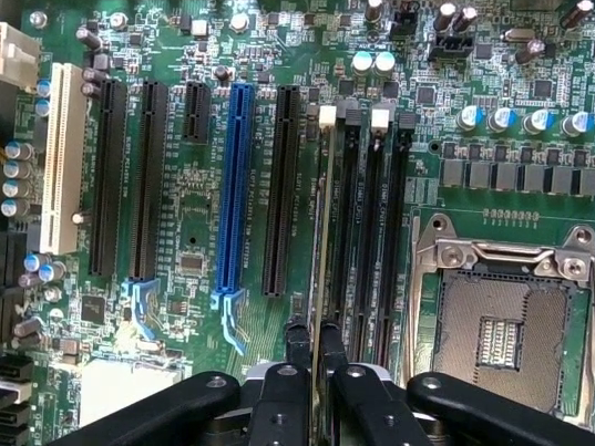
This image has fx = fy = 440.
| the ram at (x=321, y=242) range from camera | 183 mm |
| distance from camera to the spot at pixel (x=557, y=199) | 181 mm |
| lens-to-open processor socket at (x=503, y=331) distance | 183 mm |
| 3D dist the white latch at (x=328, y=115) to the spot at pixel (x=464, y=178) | 63 mm |
